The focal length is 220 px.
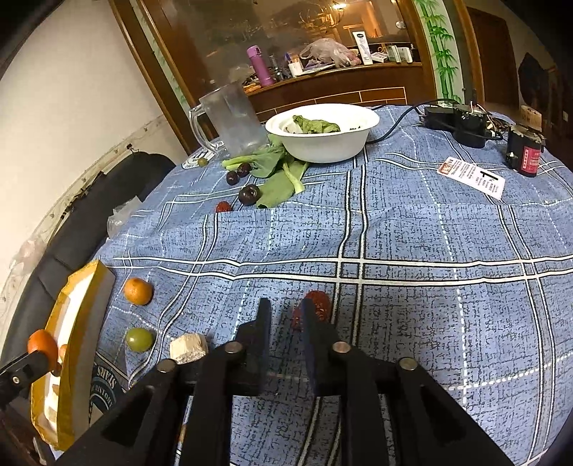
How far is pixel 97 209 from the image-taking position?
0.815m

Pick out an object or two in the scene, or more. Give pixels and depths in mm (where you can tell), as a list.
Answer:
- desk (412, 233): 154 mm
- red date (319, 305)
- loose tangerine (138, 291): 193 mm
- glass mug (233, 118)
- white bowl (322, 151): 236 mm
- green grape (140, 339): 155 mm

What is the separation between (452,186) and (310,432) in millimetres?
242

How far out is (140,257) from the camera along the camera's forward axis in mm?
268

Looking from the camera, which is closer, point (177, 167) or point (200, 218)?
point (200, 218)

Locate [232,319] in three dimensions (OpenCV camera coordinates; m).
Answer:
(-0.039, 0.055, 0.158)

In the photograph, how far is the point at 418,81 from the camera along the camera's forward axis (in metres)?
0.577

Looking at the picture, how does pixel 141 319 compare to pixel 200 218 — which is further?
pixel 200 218

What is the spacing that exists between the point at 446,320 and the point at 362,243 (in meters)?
0.088

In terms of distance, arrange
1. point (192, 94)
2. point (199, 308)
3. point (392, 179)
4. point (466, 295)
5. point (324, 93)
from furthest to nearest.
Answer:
point (192, 94), point (324, 93), point (392, 179), point (199, 308), point (466, 295)

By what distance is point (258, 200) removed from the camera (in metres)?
0.259

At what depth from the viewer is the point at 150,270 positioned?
0.786 feet

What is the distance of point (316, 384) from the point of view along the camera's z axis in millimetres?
64

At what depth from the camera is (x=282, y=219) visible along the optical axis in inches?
7.83

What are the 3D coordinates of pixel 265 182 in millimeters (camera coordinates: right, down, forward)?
(-24, -88, 290)

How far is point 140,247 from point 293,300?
9.75 inches

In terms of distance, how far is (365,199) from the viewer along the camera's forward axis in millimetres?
197

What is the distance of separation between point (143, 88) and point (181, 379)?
1882 millimetres
